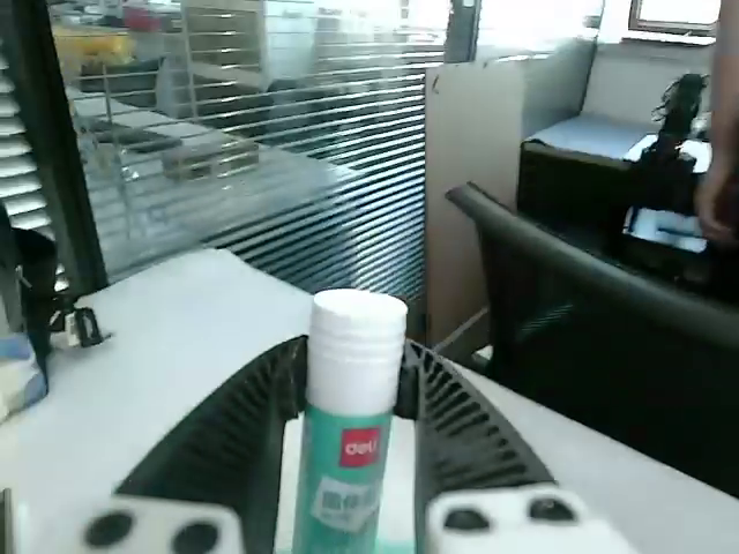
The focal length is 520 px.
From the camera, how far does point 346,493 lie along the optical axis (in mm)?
128

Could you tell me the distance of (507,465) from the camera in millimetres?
89

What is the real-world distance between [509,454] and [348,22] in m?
0.905

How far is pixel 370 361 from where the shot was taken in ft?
0.396

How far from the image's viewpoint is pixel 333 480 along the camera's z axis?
0.127 m

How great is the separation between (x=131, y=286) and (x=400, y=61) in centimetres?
63.5

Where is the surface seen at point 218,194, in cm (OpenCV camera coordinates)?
(-24.3, -12.4, 77.7)

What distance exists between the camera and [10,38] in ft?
1.708

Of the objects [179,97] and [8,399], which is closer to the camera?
[8,399]

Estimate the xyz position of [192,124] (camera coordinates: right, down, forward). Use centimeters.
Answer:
(-25.9, -21.0, 71.5)

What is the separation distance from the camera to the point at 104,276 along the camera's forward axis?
0.675m

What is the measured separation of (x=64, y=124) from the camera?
0.579 metres

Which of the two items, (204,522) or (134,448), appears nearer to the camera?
(204,522)

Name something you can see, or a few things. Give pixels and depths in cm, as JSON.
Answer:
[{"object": "glue stick", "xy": [352, 404], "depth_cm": 12.2}]

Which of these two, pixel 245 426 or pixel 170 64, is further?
pixel 170 64

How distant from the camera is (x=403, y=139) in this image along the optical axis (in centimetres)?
105.7

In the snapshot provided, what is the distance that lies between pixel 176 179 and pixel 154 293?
0.530ft

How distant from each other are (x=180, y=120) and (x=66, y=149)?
156mm
